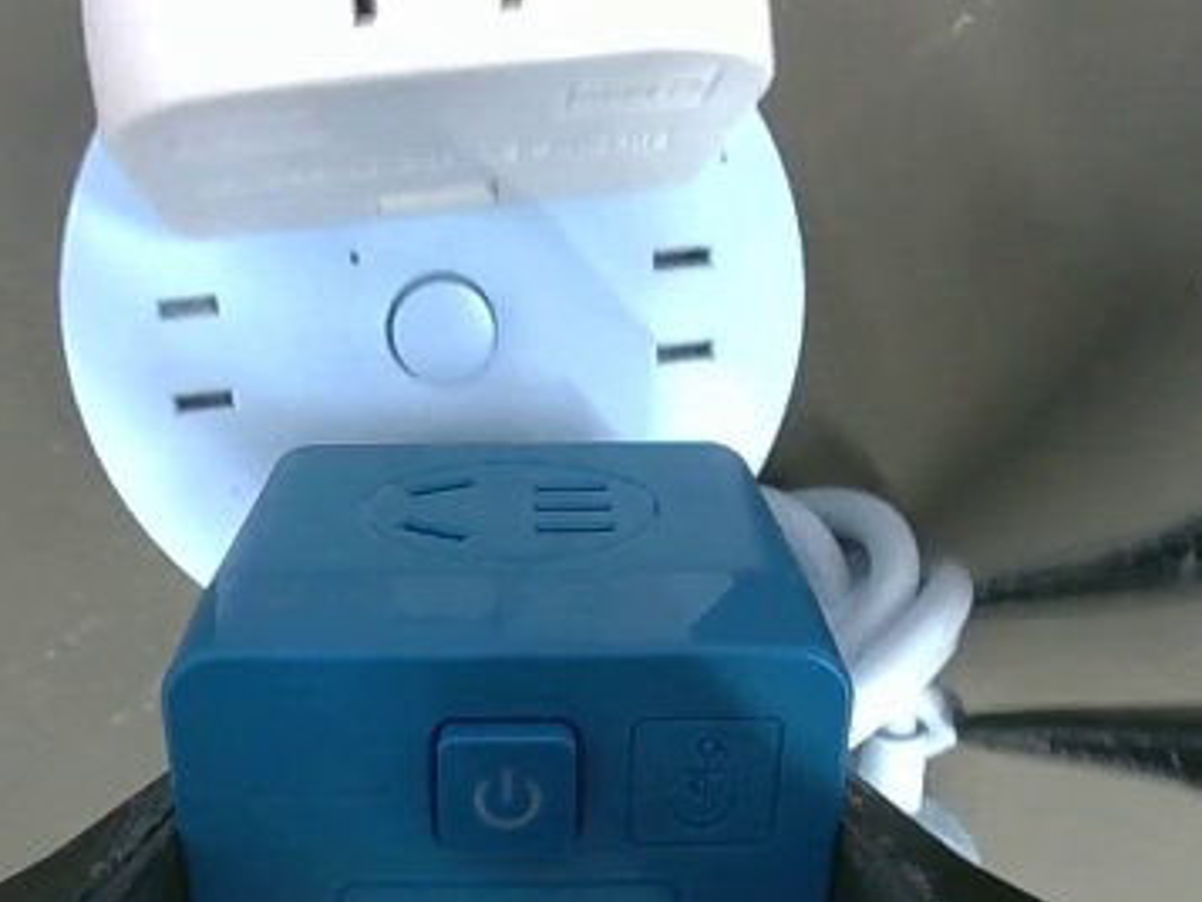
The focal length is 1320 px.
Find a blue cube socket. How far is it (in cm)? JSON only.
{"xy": [510, 701], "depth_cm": 11.0}
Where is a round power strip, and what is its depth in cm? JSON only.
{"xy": [624, 314], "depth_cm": 17.9}
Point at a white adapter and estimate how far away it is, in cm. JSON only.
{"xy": [422, 45], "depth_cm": 11.4}
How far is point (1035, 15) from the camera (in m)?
0.197
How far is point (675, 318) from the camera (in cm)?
18.0
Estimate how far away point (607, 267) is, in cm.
17.6
